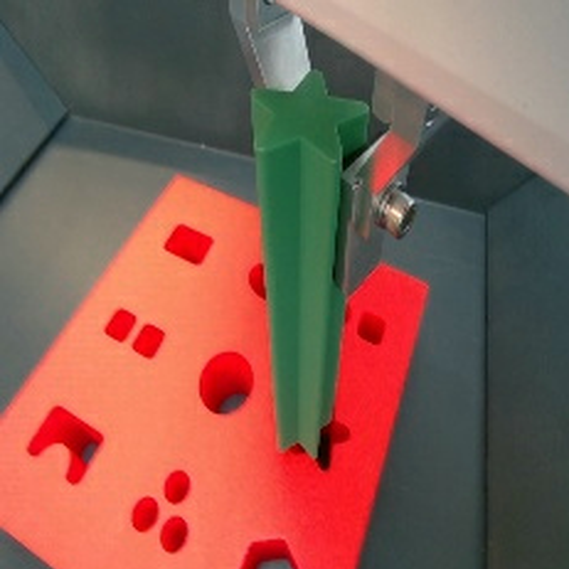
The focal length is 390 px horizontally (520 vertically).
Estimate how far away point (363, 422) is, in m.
0.244
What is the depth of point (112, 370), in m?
0.258
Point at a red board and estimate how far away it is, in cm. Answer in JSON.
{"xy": [126, 466], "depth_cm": 23.0}
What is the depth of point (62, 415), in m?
0.252
